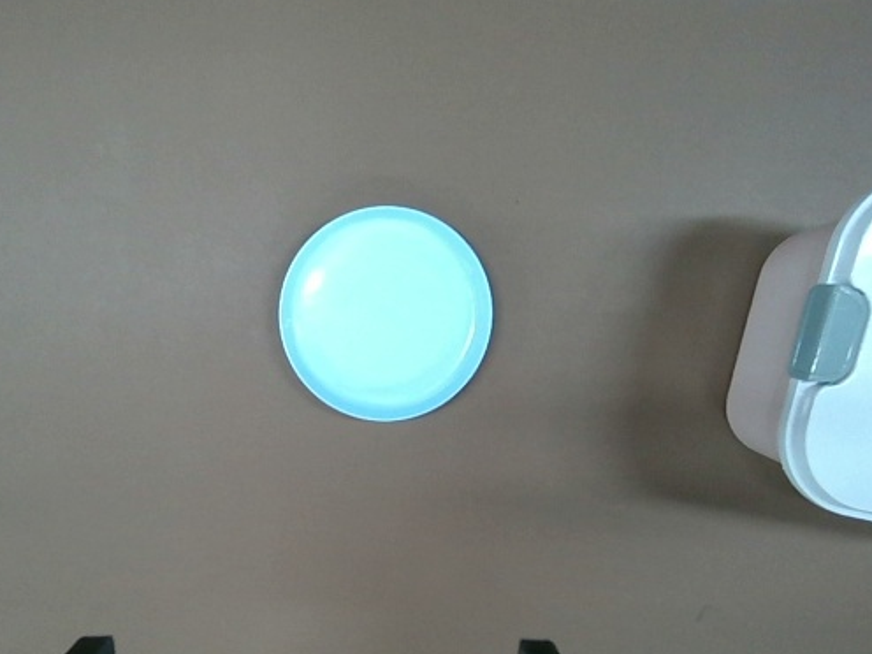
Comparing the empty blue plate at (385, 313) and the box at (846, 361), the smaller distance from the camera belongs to the box.
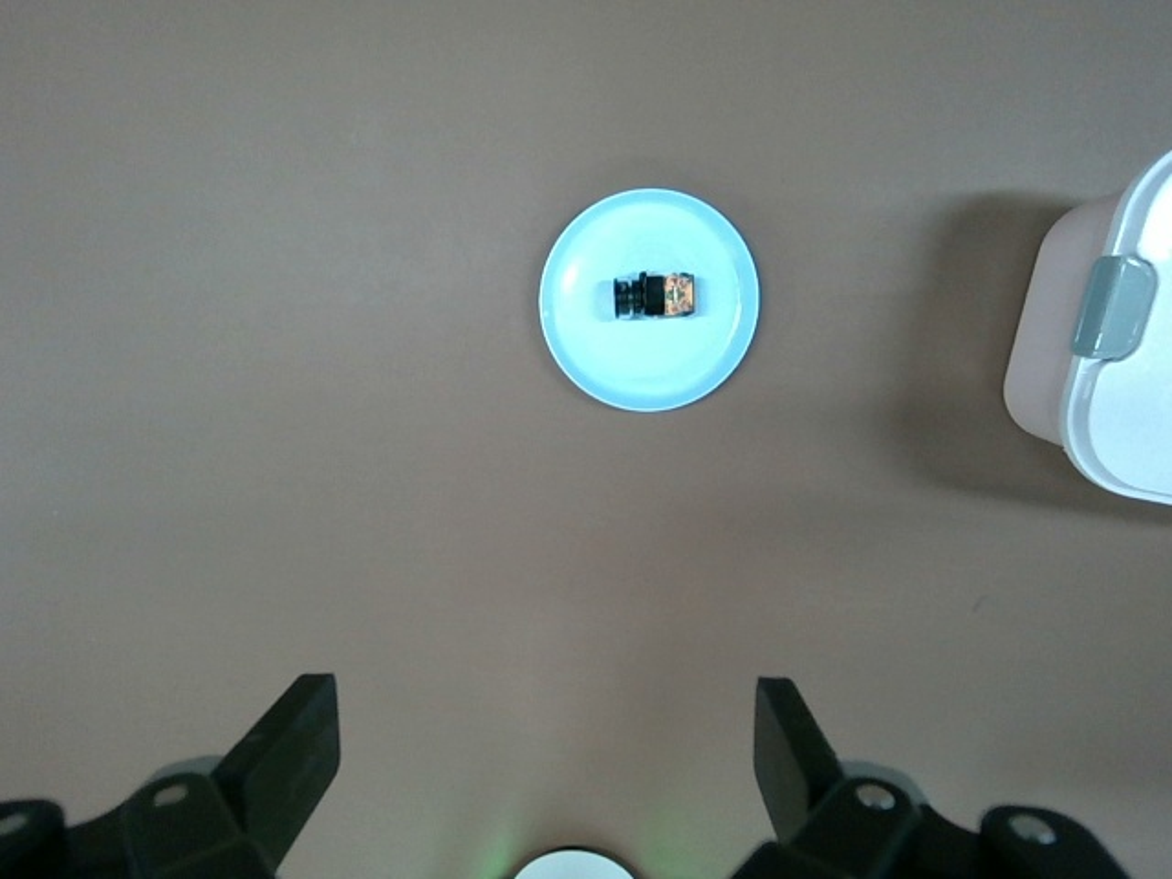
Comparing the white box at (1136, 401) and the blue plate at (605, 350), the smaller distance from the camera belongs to the white box.
